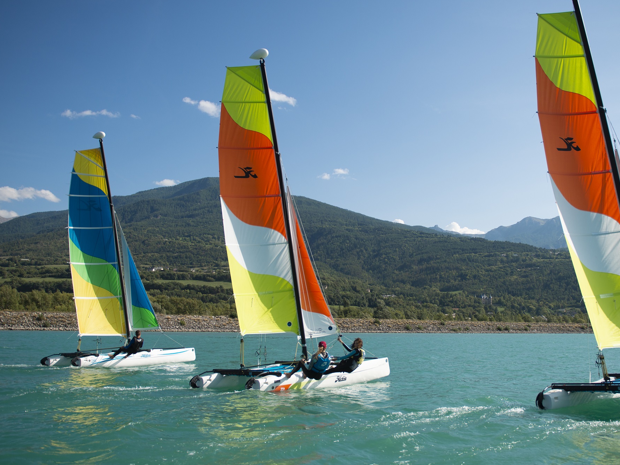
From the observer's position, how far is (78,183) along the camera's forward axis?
69.9 ft

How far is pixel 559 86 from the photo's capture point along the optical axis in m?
10.9

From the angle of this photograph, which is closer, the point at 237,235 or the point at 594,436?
the point at 594,436

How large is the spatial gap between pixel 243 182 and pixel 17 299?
51131mm

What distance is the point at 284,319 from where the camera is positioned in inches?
598

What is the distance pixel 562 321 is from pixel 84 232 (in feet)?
223

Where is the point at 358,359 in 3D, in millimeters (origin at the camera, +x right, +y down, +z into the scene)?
(1578, 4150, 15146)

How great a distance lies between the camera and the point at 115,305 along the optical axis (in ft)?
71.3

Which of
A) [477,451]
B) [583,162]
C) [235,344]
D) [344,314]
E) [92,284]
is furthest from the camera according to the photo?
[344,314]

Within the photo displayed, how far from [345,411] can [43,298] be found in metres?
55.1

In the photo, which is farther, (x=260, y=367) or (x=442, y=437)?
(x=260, y=367)

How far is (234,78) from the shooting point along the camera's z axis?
15004 millimetres

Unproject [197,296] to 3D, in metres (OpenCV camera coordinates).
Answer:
(-17.82, 10.48, 78.07)

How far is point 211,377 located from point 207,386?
0.32 metres

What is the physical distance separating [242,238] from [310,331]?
371 cm

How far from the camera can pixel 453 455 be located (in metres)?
7.75

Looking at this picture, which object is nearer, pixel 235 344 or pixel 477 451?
pixel 477 451

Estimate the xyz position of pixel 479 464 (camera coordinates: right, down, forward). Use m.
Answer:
(2.73, 3.76, 7.27)

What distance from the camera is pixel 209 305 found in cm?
6690

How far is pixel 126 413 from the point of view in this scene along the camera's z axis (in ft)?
37.3

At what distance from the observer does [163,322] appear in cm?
5259

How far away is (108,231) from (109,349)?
526 cm

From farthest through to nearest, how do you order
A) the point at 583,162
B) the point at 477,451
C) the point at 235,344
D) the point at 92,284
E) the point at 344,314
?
1. the point at 344,314
2. the point at 235,344
3. the point at 92,284
4. the point at 583,162
5. the point at 477,451
